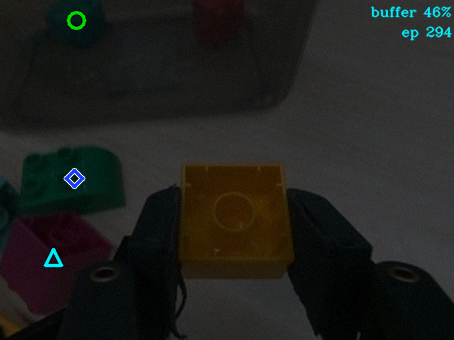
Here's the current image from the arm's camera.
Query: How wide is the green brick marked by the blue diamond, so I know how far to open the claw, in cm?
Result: Just about 3.3 cm.
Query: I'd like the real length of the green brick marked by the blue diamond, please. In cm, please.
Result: Looks like 5.0 cm.
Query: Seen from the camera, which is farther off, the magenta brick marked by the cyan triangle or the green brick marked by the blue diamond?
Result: The green brick sits farther back.
